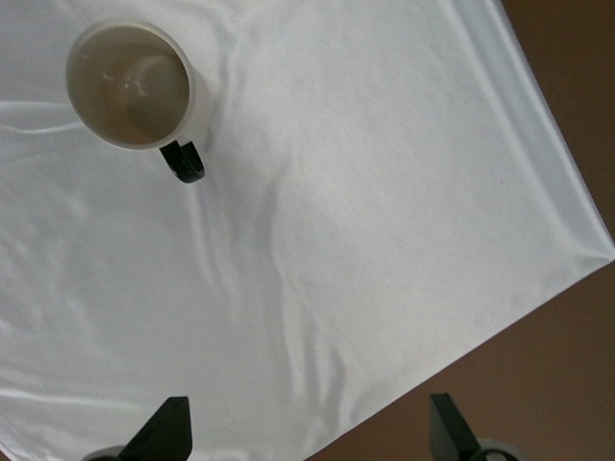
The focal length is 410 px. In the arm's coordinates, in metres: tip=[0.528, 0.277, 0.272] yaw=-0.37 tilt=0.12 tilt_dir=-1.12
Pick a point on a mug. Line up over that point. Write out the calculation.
Mug: at (132, 85)
Where the gripper would land: (302, 258)
Offset right in the image ≈ -0.154 m
Offset up in the image ≈ 0.172 m
Image right, in the arm's axes = (cos(yaw), sin(yaw)) = (cos(-0.37), sin(-0.37)) = (0.932, -0.362)
Image up, in the arm's axes = (-sin(yaw), cos(yaw)) = (0.362, 0.932)
Move = offset right × image right + offset up × image up = -0.154 × (0.932, -0.362) + 0.172 × (0.362, 0.932) = (-0.081, 0.216) m
Target = tip + move = (0.528, 0.277) + (-0.081, 0.216) = (0.447, 0.493) m
Length of the move = √((-0.081)² + 0.216²) = 0.231 m
Lined up already (within 0.02 m)? 0.231 ≥ 0.02, so no
